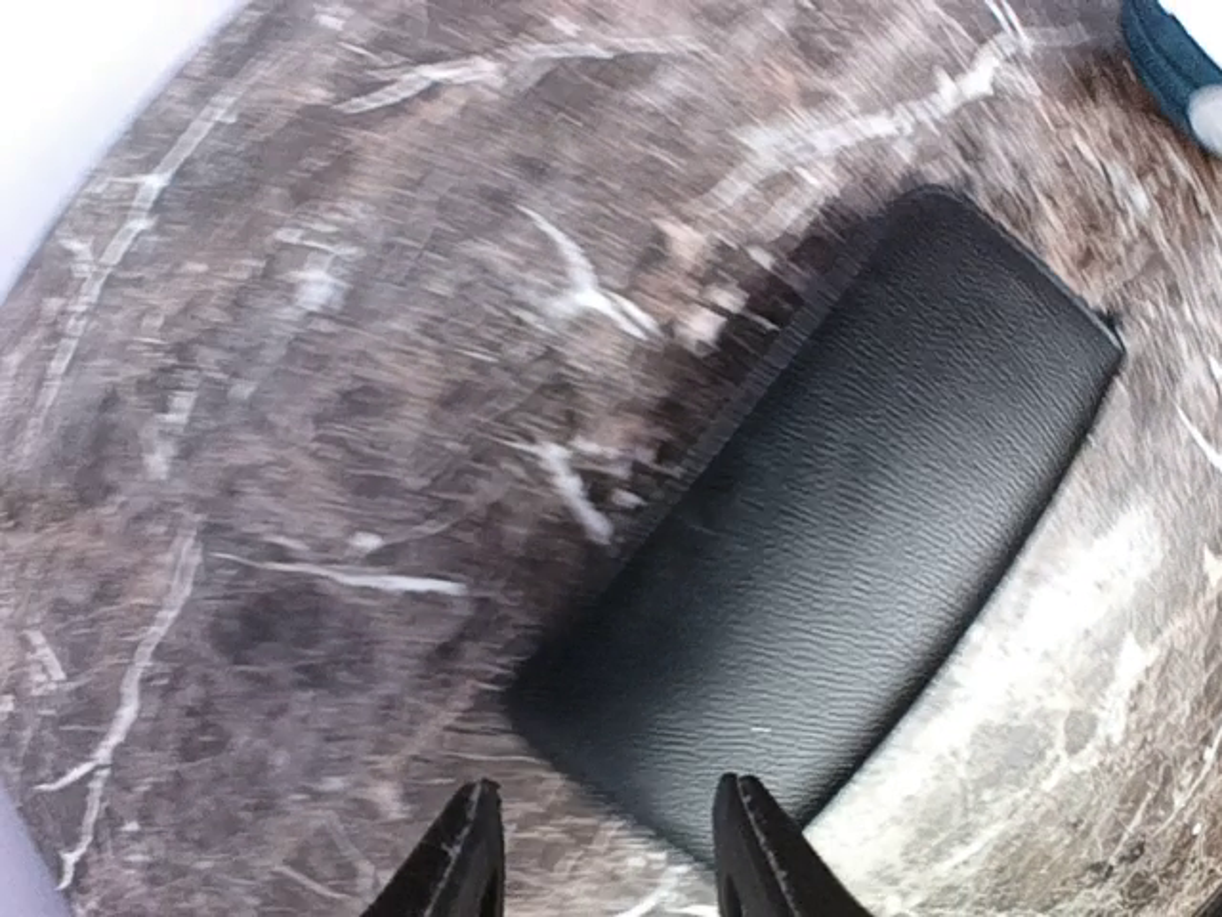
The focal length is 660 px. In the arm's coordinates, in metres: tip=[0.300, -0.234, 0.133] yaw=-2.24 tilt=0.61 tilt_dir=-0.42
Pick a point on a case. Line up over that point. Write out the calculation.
Case: pixel (860, 535)
Going straight down, the gripper lands at: (660, 704)
Gap right in the picture ~ 0.057 m
Gap up in the picture ~ 0.045 m
Picture right, in the arm's axes = (cos(yaw), sin(yaw)) = (cos(-2.24), sin(-2.24)) = (-0.620, -0.784)
Picture up, in the arm's axes = (-sin(yaw), cos(yaw)) = (0.784, -0.620)
Move = gap right * picture right + gap up * picture up = 0.057 * (-0.620, -0.784) + 0.045 * (0.784, -0.620) = (0.000, -0.073) m
New position = tip + move = (0.300, -0.234) + (0.000, -0.073) = (0.300, -0.307) m
Distance to move = sqrt(0.000**2 + (-0.073)**2) = 0.073 m
Lined up already (within 0.02 m)? 0.073 >= 0.02, so no
